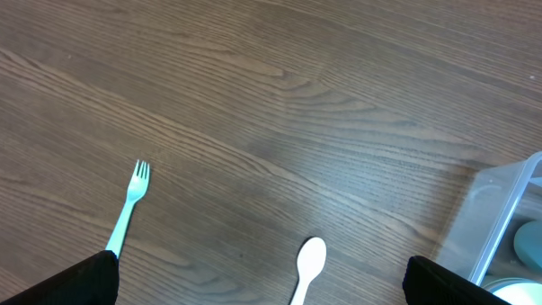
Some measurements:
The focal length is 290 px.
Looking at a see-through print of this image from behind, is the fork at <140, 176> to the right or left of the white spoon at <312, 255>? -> right
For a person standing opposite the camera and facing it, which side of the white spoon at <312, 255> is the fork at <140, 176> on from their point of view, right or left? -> right
